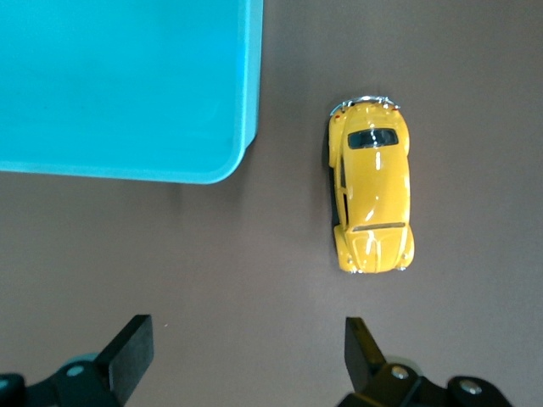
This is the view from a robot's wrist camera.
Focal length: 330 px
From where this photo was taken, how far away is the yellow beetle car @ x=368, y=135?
In camera coordinates, the yellow beetle car @ x=368, y=135 has a depth of 7.5 in.
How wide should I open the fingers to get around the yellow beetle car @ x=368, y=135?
The yellow beetle car @ x=368, y=135 is approximately 1.7 in in width.
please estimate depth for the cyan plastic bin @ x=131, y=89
The cyan plastic bin @ x=131, y=89 sits 8.3 in from the camera.
